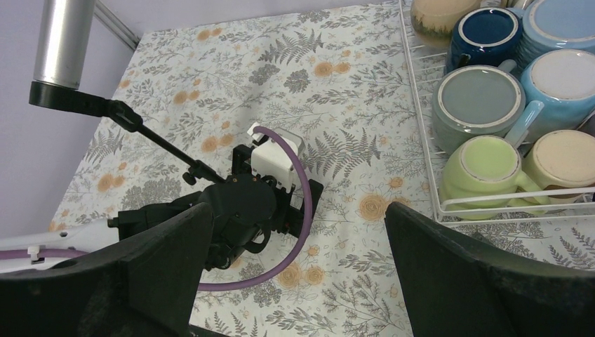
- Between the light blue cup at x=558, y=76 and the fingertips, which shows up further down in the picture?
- the fingertips
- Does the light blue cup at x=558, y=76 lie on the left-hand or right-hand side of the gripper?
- right
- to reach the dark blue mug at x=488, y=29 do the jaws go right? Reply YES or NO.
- YES
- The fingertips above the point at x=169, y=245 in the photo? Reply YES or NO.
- YES
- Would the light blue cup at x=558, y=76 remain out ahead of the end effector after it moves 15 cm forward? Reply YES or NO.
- YES
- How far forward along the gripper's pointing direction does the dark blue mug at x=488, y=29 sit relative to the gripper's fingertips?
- 0.322 m
